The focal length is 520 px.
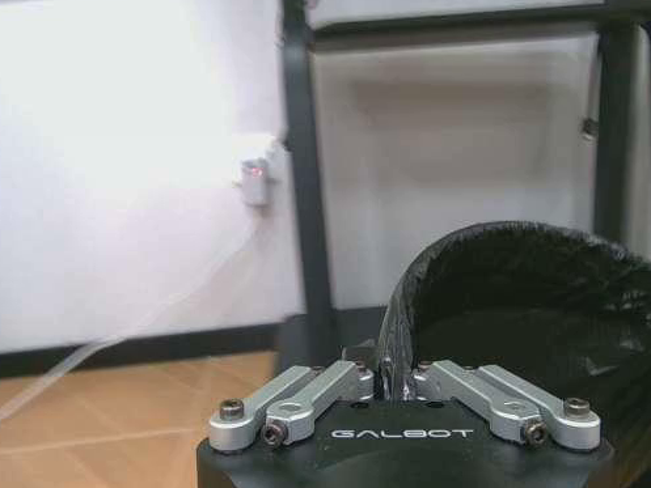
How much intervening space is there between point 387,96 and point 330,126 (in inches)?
4.67

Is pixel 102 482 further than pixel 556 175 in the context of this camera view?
No

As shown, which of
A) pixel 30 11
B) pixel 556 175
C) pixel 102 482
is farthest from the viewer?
pixel 556 175

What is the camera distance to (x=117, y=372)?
41.90 inches

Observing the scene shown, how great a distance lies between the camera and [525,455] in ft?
0.40

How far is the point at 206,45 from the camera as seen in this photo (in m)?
0.91

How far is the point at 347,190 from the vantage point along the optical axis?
999mm

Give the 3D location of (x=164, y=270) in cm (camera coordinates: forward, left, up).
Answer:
(103.1, 31.3, -5.2)

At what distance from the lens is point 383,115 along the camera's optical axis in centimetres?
95.9

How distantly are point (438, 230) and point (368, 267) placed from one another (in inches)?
6.23

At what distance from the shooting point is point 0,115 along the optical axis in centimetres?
93.7

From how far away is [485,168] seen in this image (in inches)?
39.11

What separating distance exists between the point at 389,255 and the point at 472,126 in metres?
0.30

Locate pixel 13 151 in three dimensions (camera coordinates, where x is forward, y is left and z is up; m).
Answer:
(0.956, 0.558, 0.167)

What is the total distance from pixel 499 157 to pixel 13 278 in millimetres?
970

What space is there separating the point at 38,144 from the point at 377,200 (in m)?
0.63

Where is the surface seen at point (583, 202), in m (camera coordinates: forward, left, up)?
(1.018, -0.530, 0.085)

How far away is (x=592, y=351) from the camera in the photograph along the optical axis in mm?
281

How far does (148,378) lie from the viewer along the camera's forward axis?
1.03 meters

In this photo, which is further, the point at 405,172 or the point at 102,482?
the point at 405,172

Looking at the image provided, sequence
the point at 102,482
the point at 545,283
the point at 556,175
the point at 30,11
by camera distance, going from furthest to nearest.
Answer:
the point at 556,175
the point at 30,11
the point at 102,482
the point at 545,283

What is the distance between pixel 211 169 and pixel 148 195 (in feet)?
0.42

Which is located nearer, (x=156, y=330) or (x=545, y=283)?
(x=545, y=283)
